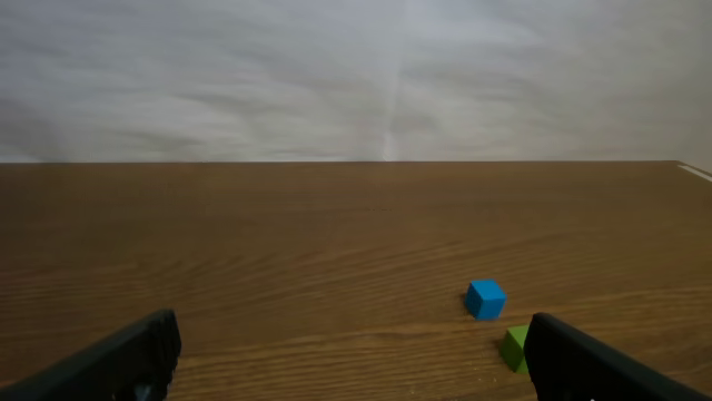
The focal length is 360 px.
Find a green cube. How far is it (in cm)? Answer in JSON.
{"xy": [514, 345], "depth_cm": 30.9}
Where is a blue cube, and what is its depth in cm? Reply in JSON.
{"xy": [485, 300], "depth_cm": 34.7}
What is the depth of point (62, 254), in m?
0.38
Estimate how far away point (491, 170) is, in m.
0.71
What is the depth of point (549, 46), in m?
0.65
